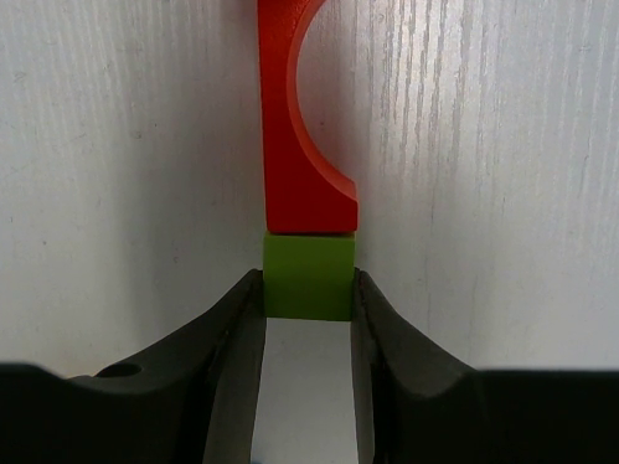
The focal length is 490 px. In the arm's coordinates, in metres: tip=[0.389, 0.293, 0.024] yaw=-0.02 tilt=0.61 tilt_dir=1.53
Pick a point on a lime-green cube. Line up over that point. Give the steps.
Lime-green cube: at (309, 269)
Where the gripper would land: (309, 282)
Error right in the picture ≈ 0.001 m
Error up in the picture ≈ 0.009 m
Picture right, in the arm's axes = (cos(yaw), sin(yaw)) = (cos(-0.02), sin(-0.02)) = (1.000, -0.020)
Picture up, in the arm's axes = (-sin(yaw), cos(yaw)) = (0.020, 1.000)
Move = error right · picture right + error up · picture up = 0.001 · (1.000, -0.020) + 0.009 · (0.020, 1.000) = (0.001, 0.009) m
Goal = tip + move = (0.389, 0.293) + (0.001, 0.009) = (0.390, 0.302) m
Length of the move = √(0.001² + 0.009²) = 0.009 m
Lined up already (within 0.02 m)? 0.009 < 0.02, so yes
